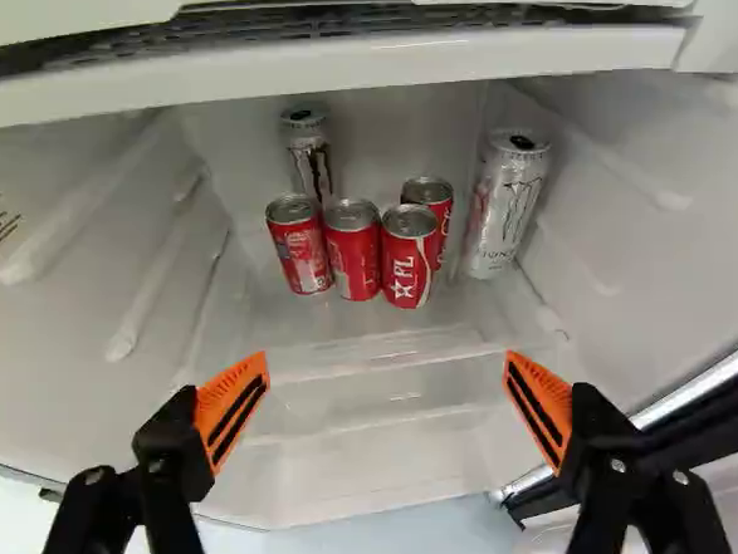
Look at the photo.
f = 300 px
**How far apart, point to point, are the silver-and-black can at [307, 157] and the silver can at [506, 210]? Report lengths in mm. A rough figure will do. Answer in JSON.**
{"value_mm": 221}

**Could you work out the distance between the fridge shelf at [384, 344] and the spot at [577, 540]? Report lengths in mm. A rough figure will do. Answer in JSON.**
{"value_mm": 434}

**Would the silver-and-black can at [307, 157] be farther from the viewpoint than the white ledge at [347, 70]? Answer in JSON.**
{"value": true}

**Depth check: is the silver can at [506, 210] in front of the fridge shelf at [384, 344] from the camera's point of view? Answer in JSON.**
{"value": true}

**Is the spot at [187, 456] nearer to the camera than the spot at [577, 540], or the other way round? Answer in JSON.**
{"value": "spot at [577, 540]"}

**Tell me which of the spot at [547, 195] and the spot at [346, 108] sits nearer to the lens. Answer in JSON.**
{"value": "spot at [547, 195]"}

